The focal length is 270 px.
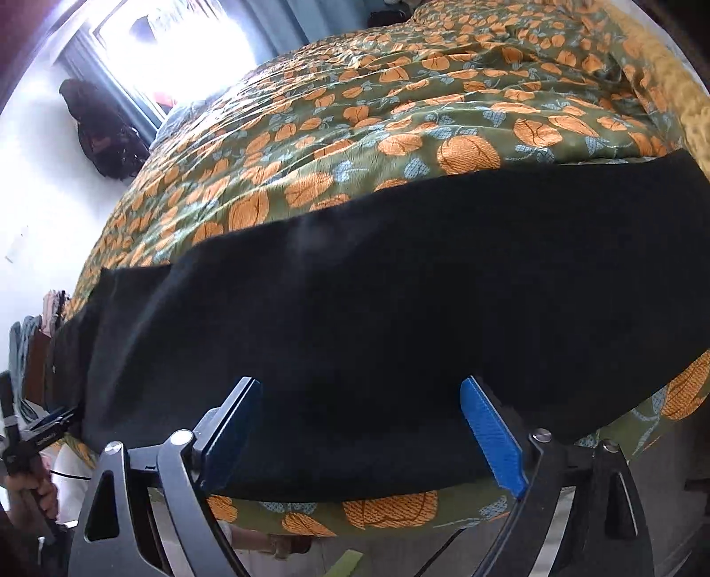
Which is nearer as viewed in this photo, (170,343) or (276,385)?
(276,385)

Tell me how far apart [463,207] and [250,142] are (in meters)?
0.34

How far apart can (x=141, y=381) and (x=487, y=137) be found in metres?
0.32

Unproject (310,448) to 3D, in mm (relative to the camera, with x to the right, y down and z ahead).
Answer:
(-22, 64, 110)

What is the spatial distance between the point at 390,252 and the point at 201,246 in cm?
15.8

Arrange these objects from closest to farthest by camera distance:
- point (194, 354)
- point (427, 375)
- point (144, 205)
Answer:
point (427, 375)
point (194, 354)
point (144, 205)

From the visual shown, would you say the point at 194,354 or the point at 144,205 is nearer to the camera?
the point at 194,354

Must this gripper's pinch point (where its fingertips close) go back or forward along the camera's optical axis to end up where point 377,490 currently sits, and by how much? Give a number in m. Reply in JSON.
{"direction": "back", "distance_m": 0.032}

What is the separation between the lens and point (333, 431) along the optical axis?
11.1 centimetres

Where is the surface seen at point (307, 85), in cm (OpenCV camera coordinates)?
(-10.7, -45.3, 42.2)

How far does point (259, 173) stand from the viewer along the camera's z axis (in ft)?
0.88

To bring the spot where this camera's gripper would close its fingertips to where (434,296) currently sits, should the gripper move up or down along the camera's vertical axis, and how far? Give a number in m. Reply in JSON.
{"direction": "up", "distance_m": 0.041}

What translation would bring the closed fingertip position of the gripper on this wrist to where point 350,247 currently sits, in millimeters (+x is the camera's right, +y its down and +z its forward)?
(-6, -68, 18)

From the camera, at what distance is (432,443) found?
0.10 meters

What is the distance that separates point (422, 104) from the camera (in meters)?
0.23

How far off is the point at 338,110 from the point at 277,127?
9.4 cm

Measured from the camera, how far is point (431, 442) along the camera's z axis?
0.325ft

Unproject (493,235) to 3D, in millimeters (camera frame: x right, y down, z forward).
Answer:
(69, -36, 125)

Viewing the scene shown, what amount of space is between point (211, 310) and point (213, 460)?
124 millimetres

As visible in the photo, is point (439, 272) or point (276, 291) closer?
point (439, 272)

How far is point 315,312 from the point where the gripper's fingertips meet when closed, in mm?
40

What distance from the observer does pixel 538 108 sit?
0.17 meters

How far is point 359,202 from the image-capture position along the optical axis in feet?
0.52

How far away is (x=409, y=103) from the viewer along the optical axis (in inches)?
9.70

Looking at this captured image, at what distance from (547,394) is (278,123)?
1.391 feet

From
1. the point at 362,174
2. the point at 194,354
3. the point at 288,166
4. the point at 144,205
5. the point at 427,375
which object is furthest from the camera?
the point at 144,205

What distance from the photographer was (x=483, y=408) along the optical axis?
84mm
